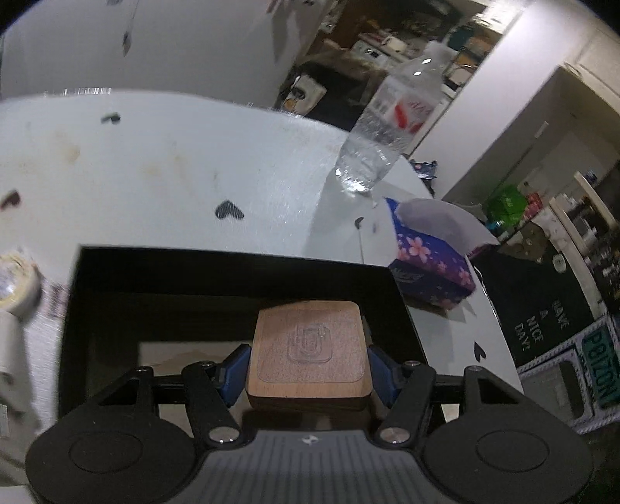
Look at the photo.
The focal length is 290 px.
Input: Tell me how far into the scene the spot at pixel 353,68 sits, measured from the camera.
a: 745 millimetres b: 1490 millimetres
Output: a
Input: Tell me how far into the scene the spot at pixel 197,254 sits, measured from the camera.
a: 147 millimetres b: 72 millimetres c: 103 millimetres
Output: a
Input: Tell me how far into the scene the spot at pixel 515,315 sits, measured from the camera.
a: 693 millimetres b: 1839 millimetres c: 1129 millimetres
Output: c
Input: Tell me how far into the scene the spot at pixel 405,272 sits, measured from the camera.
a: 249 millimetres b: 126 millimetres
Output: a
